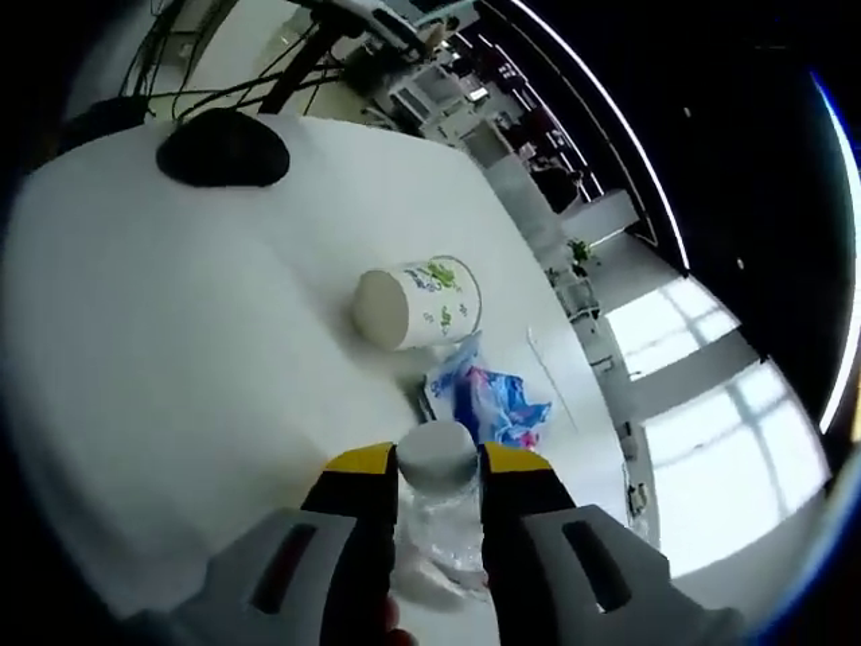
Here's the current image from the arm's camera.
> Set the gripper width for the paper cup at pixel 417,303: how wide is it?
53 mm
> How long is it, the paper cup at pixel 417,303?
95 mm
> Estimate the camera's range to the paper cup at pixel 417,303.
166 mm
